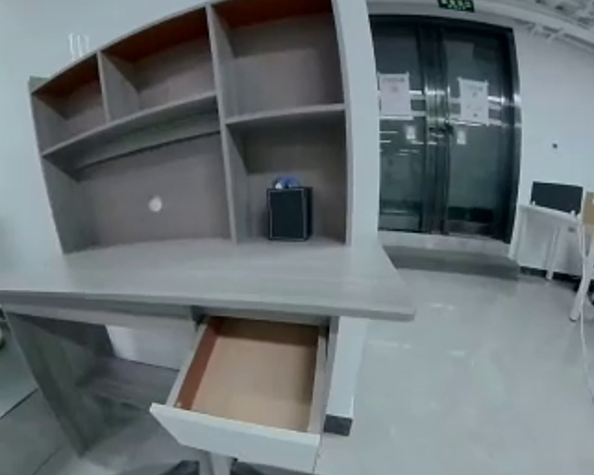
[request] Let me know the depth of the surface at (311,302). [centimetres] Digits only.
[reply] 31.4
[request] Let me know the depth of the surface at (306,91). [centimetres] Digits only.
[reply] 67.9
[request] Let me know the depth of the surface at (167,328). [centimetres] Digits only.
[reply] 38.9
[request] Let me know the depth of the surface at (100,183). [centimetres] Digits only.
[reply] 79.4
[request] Let me know the depth of the surface at (222,446). [centimetres] Digits only.
[reply] 26.1
